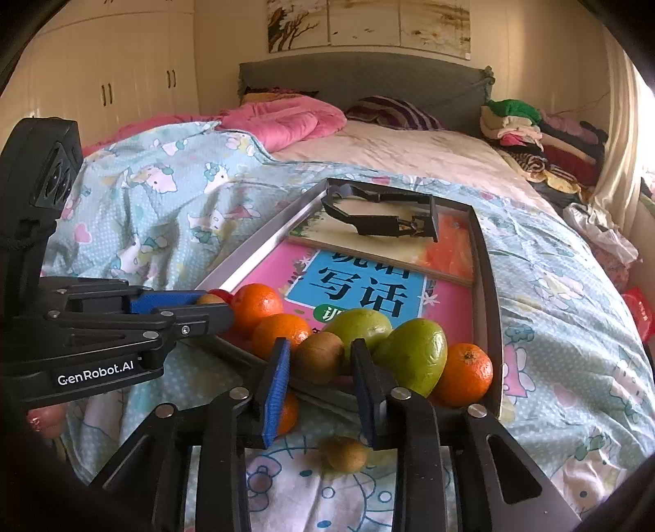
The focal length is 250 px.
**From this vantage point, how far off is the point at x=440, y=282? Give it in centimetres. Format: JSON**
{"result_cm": 22.7}

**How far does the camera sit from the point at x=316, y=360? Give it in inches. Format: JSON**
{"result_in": 4.7}

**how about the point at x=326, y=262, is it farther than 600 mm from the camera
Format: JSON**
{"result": false}

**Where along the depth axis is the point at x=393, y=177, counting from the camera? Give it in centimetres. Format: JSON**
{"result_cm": 43.0}

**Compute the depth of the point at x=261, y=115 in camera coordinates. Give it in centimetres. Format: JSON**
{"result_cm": 116.9}

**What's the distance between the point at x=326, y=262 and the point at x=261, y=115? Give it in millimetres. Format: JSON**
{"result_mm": 1338}

